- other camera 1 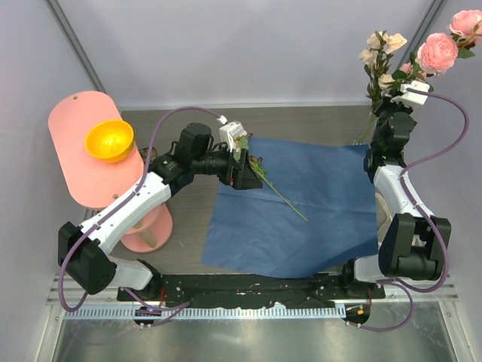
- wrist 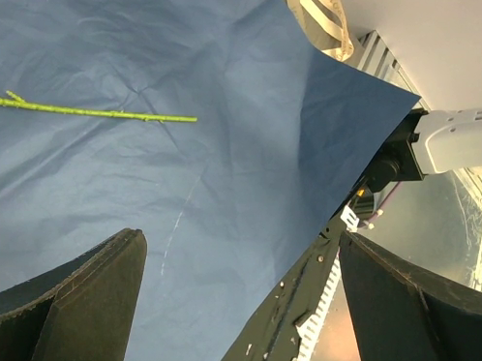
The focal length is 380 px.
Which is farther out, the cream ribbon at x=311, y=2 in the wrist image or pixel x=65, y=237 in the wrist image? the cream ribbon at x=311, y=2 in the wrist image
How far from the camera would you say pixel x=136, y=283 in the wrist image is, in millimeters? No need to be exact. 138 mm
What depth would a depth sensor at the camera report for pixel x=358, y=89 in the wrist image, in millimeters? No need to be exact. 484 mm
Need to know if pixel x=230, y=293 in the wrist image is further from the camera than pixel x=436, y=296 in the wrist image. yes
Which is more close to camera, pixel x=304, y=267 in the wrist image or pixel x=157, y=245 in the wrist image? pixel x=157, y=245 in the wrist image
